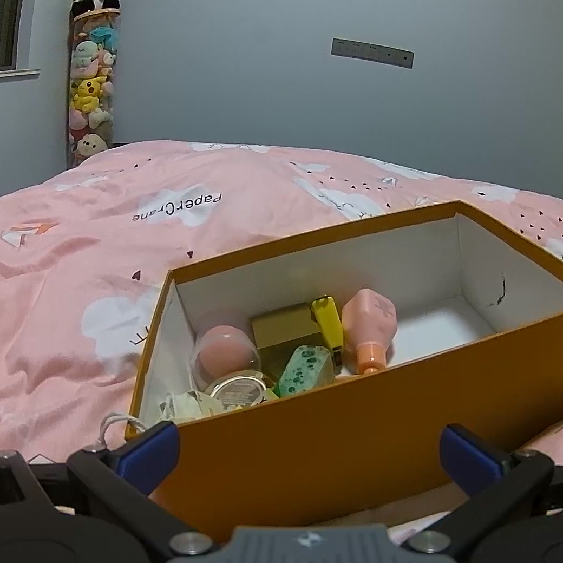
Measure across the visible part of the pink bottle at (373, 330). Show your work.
Physical span ≈ 4.9 cm
Endpoints: (343, 332), (396, 330)
Span in the image = √((396 − 343)² + (332 − 330)²) = 53 px
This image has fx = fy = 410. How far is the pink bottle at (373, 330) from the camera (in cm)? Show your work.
Depth = focal length × physical span ÷ span in the image = 410 × 4.9 ÷ 53 = 37.9 cm
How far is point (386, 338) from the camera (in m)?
0.37
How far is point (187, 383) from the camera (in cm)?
33.5
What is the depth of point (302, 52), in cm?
177.2
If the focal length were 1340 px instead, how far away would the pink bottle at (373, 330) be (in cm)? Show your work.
Depth = focal length × physical span ÷ span in the image = 1340 × 4.9 ÷ 53 = 123.9 cm
